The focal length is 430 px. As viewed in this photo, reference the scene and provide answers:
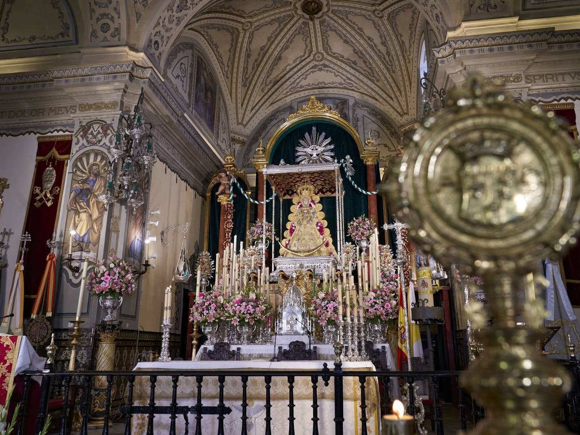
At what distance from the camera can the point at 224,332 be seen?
6.09 metres

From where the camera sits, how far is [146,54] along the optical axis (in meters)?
7.86

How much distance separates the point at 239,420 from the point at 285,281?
4.53 m

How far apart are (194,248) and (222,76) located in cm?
525

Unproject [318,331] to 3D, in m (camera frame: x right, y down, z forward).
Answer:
(0.46, 1.85, 6.94)

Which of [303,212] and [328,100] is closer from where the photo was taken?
[303,212]

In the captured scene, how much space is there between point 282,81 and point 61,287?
8.76 metres

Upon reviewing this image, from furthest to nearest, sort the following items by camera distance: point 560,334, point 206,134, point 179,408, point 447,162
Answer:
1. point 206,134
2. point 560,334
3. point 179,408
4. point 447,162

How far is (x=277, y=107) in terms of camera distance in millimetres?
13203

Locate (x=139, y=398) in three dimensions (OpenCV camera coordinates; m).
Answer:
(-1.42, 1.71, 4.09)

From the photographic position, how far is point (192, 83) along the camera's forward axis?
1037cm

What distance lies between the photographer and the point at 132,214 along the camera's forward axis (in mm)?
7468

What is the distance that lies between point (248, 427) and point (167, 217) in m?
5.88

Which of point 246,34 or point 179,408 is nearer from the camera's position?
point 179,408

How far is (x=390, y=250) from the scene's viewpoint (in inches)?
336

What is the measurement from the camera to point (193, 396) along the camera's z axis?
3.88 metres

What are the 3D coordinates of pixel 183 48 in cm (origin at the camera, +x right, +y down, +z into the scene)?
(-248, -394, 1004)

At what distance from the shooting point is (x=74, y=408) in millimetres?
5455

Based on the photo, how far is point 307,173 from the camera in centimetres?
975

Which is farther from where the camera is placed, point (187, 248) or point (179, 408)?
point (187, 248)

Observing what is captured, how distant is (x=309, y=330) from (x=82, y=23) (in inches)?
271

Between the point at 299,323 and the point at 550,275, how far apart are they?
11.7ft

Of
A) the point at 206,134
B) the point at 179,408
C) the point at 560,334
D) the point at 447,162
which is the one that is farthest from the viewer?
the point at 206,134
